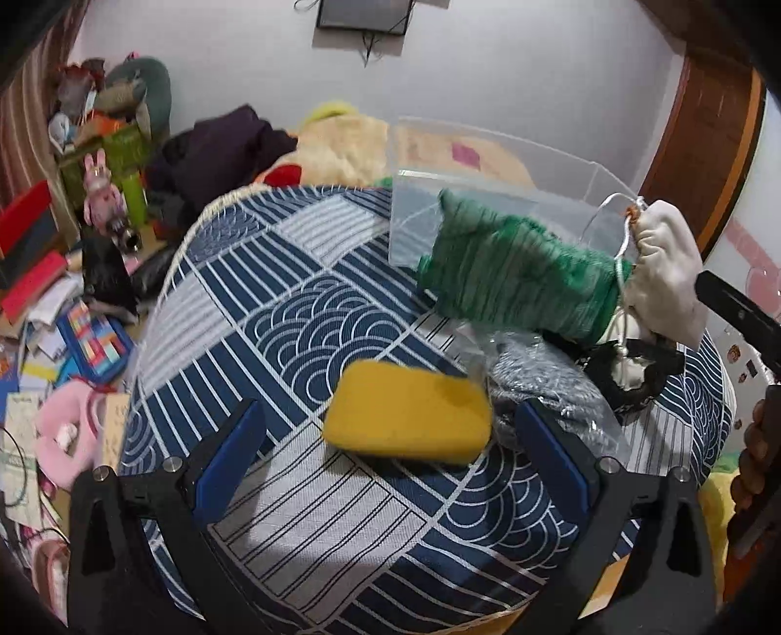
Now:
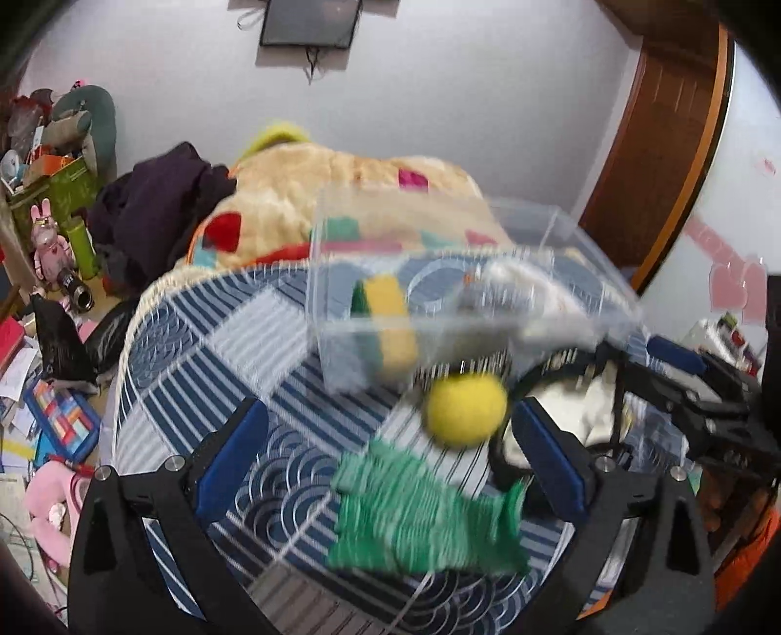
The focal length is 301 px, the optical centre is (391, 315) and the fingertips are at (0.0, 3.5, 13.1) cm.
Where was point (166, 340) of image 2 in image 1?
[232, 227]
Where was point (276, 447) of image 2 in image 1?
[333, 305]
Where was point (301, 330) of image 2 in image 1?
[367, 223]
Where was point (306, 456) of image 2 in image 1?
[364, 314]
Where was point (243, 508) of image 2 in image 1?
[286, 361]
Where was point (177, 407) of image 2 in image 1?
[236, 275]
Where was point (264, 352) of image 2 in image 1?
[330, 236]
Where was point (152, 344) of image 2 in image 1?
[216, 231]
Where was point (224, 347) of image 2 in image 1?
[291, 231]
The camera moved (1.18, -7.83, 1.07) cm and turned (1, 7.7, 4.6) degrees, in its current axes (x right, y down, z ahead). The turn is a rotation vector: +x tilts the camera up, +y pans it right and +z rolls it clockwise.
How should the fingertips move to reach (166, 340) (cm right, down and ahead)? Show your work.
Same point in image 1: (232, 227)
Lens distortion: too large to triangulate
Depth by eye ≈ 19.3 cm
Right of the camera ≈ -18.2 cm
Down from the camera ≈ 2.0 cm
From the fingertips = (right, down, depth) - fingertips = (-18.2, 2.0, 19.3) - (0.0, 3.5, 13.1) = (-18.2, -1.5, 6.2) cm
If I closed now, would that point be between the fingertips? no
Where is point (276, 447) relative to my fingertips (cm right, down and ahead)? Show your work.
Same point in image 1: (333, 305)
Lens distortion: too large to triangulate
Depth by eye ≈ 15.9 cm
Right of the camera ≈ -6.9 cm
Down from the camera ≈ 7.9 cm
From the fingertips = (right, down, depth) - fingertips = (-6.9, 7.9, 15.9) - (0.0, 3.5, 13.1) = (-6.9, 4.4, 2.8) cm
If I closed now, would that point be between the fingertips? no
